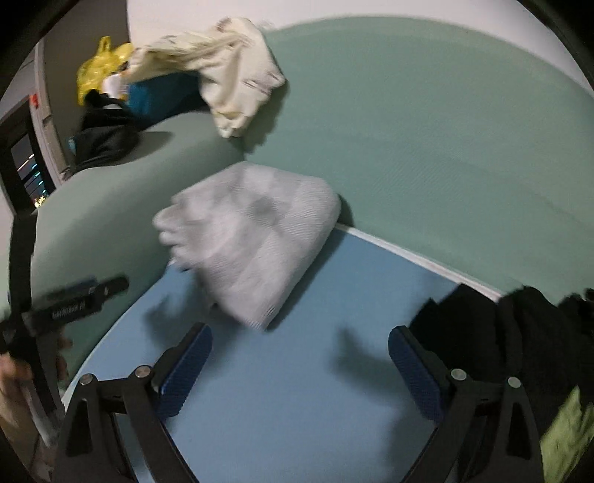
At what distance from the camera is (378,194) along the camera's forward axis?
33.5 centimetres

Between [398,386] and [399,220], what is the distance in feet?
0.824

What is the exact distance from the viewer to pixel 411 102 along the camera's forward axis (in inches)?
8.87

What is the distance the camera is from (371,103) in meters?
0.255

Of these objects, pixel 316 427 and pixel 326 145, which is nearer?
pixel 316 427

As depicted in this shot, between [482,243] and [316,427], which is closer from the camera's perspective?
[316,427]

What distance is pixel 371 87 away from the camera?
0.239 metres

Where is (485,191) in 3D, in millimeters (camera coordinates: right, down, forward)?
(266, -91, 231)

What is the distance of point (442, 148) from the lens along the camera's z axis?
0.239 meters

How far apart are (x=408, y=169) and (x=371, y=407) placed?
0.305 meters

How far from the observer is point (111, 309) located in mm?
290

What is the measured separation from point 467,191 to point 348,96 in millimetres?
218

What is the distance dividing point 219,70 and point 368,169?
12.10 inches

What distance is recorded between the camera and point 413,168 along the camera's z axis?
0.281m

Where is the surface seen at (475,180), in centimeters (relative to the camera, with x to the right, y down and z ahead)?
(25.0, -10.5, 23.4)

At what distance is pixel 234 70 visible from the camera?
11.11 inches

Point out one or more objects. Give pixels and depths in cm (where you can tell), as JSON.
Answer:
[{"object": "green sofa", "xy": [446, 130], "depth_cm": 22.1}, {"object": "blue board", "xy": [297, 409]}, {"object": "crumpled cream garment", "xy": [230, 71], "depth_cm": 28.2}, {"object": "yellow bag", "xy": [100, 67]}]

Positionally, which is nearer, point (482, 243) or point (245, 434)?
point (245, 434)
